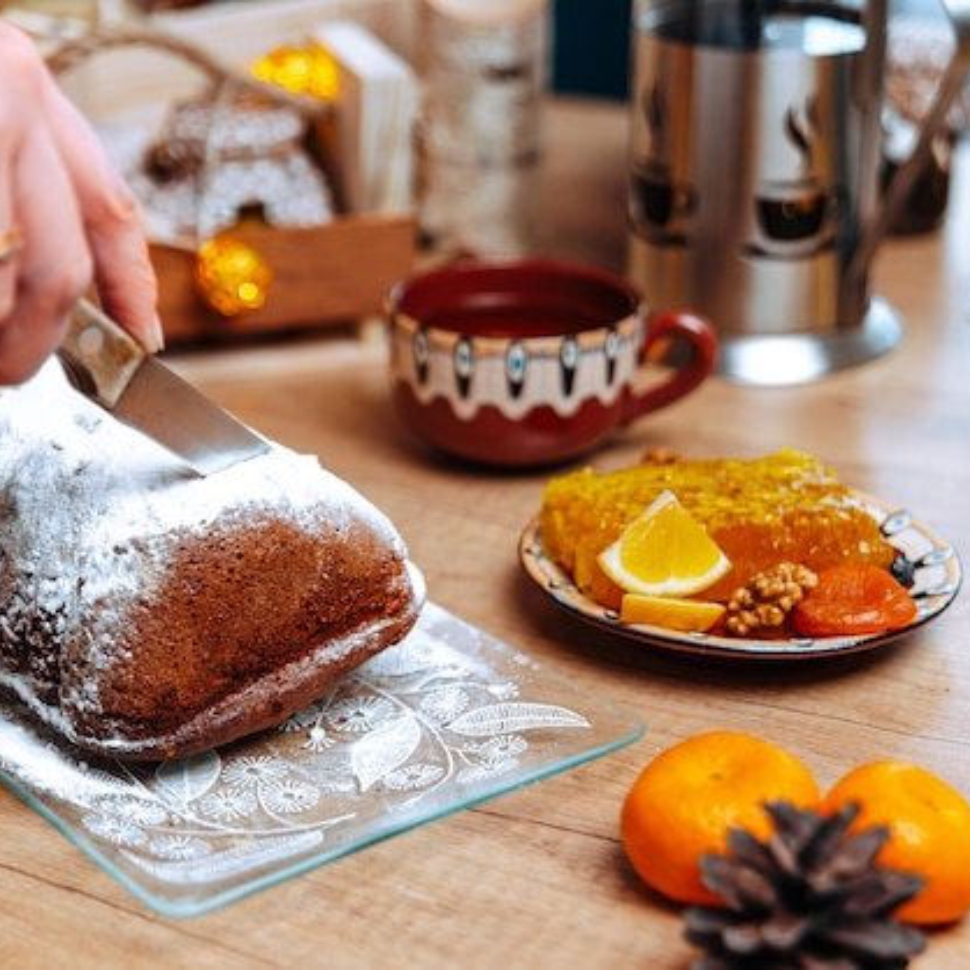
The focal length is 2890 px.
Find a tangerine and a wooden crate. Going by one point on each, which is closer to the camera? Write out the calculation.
Tangerine: at (706, 806), depth: about 84.7 cm
Wooden crate: at (298, 277), depth: about 126.5 cm
Depths: 84.7 < 126.5
Closer: tangerine
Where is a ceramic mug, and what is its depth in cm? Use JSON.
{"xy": [532, 358], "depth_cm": 110.8}
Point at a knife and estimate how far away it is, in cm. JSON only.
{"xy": [151, 395], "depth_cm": 91.7}
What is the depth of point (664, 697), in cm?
96.8
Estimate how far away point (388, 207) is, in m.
1.291
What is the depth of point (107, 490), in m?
0.922
